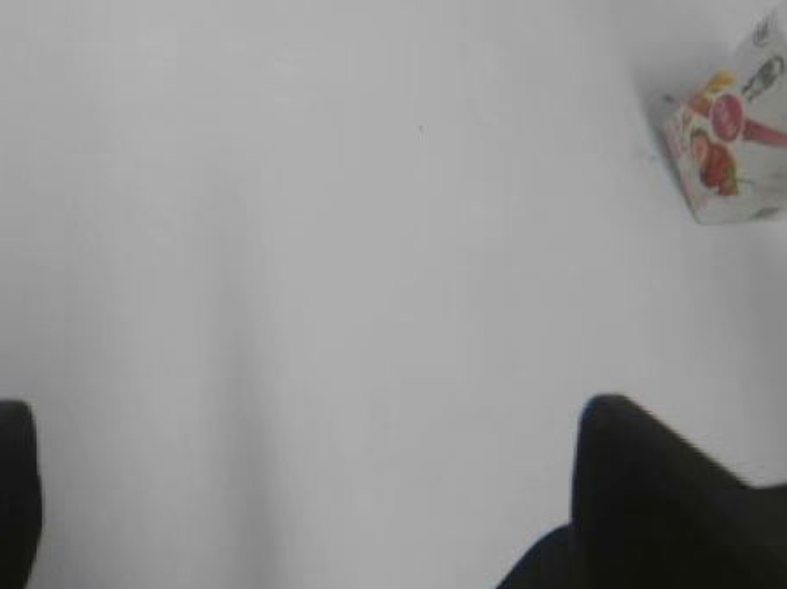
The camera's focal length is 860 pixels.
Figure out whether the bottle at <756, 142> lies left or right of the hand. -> right
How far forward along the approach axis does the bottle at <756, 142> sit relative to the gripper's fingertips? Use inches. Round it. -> 9
